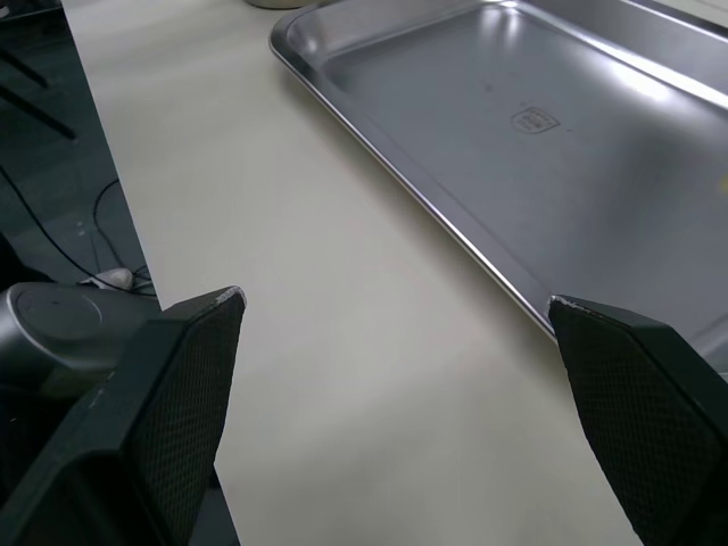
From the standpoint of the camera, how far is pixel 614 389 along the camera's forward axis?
77 millimetres

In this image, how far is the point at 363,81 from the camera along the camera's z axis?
273 mm

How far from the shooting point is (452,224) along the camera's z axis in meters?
0.166

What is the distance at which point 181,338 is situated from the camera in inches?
2.70

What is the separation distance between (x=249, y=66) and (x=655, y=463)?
314 mm

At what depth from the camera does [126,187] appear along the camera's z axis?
233 mm

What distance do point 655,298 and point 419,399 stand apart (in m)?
0.098

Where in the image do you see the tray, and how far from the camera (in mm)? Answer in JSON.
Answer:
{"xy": [547, 125], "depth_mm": 236}

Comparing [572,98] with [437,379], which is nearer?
[437,379]

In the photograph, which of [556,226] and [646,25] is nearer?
[556,226]

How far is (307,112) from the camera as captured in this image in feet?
0.860

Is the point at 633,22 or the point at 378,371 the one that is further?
the point at 633,22

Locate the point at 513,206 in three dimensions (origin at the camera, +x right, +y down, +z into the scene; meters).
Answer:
(0.067, -0.031, 0.201)

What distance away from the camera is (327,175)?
226mm

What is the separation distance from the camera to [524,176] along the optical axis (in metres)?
0.212

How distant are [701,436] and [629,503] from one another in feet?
0.072

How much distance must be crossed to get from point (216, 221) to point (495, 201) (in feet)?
0.432

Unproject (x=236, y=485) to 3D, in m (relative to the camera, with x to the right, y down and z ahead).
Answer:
(-0.041, 0.067, 0.140)
